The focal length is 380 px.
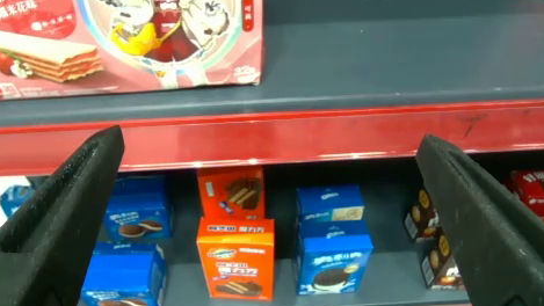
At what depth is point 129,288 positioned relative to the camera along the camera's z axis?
52.8cm

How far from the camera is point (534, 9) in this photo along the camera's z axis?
16.77 inches

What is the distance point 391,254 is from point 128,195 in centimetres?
46.5

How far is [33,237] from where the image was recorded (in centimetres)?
8.1

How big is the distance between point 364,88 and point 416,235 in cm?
44.3

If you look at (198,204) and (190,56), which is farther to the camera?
(198,204)

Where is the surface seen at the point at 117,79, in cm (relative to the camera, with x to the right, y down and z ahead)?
(-11.9, -5.7, 29.0)

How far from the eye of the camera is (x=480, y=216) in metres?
0.099

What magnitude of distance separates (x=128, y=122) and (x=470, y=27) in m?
0.335

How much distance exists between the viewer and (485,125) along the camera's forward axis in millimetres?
320

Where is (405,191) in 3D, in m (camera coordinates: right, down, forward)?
(0.255, 0.076, 0.771)

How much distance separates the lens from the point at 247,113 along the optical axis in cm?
29.6

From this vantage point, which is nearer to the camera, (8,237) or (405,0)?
(8,237)

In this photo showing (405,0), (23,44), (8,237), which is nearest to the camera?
(8,237)

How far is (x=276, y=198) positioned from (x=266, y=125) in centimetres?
45.9

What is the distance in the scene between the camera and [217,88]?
309 mm

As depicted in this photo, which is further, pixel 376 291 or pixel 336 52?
pixel 376 291

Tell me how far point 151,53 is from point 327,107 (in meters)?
0.138

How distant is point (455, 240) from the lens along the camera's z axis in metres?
0.110

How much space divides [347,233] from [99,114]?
38.4 cm

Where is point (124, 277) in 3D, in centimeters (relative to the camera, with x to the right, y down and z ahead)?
(-21.3, 18.0, 53.3)

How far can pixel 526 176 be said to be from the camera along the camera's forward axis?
25.98 inches

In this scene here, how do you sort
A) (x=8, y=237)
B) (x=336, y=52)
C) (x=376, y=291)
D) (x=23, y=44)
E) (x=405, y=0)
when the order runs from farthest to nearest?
(x=376, y=291), (x=405, y=0), (x=336, y=52), (x=23, y=44), (x=8, y=237)
